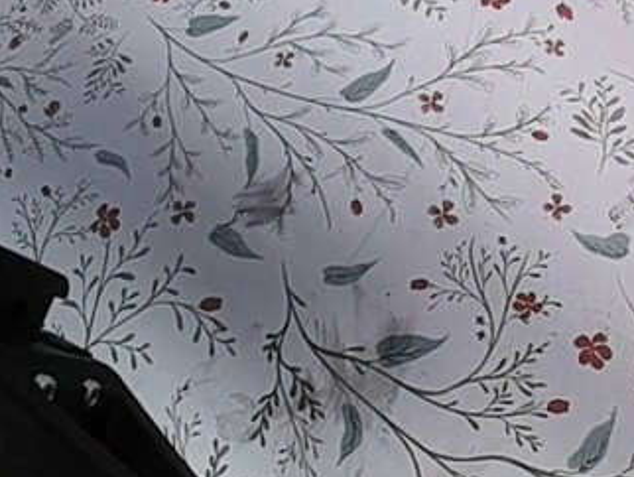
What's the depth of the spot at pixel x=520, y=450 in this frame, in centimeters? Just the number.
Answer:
26.7
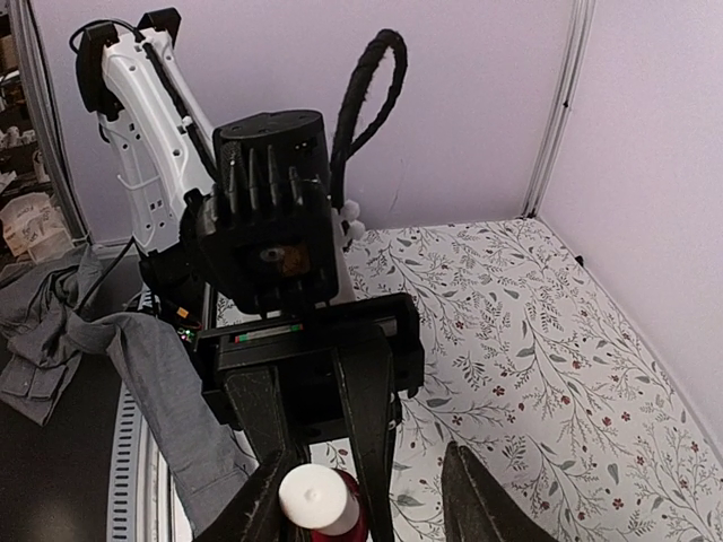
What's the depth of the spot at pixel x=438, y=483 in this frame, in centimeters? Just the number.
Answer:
39.3
